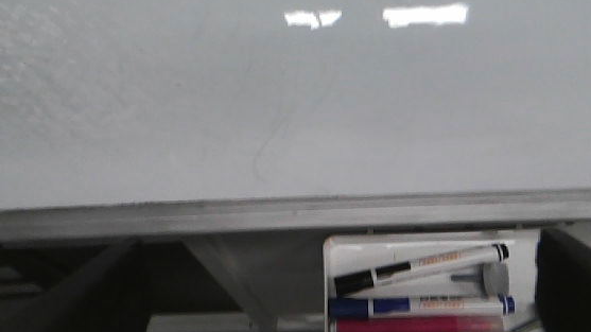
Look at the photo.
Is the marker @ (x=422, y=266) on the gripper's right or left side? Right
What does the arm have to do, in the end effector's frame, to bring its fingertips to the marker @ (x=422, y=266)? Right: 67 mm; down: 182 mm; forward: 254 mm
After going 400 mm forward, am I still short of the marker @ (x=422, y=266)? No
